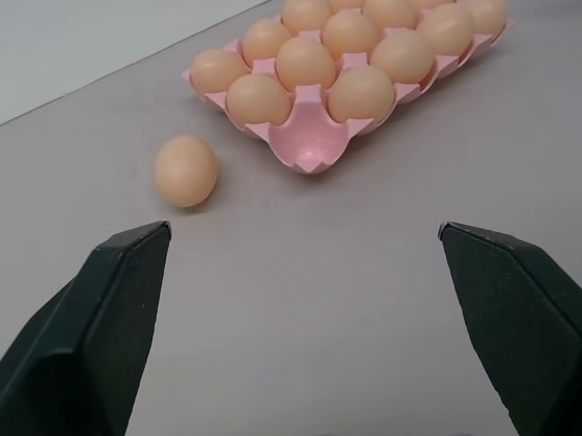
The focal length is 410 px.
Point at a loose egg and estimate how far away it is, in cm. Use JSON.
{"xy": [185, 171], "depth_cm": 23.4}
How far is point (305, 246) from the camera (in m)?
0.231
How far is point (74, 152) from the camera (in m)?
0.294
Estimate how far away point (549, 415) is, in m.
0.065
